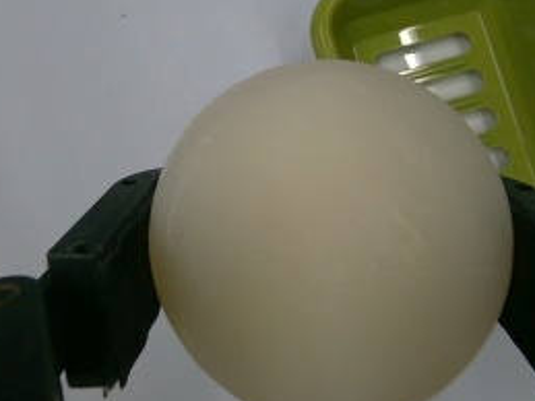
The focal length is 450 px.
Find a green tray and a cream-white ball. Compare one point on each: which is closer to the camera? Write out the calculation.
Green tray: at (453, 17), depth ≈ 19.5 cm
Cream-white ball: at (331, 224), depth ≈ 7.0 cm
Compare the depths: 7.0 < 19.5
Closer: cream-white ball
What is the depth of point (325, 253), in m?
0.070
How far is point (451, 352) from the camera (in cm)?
7.4
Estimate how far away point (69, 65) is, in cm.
21.2
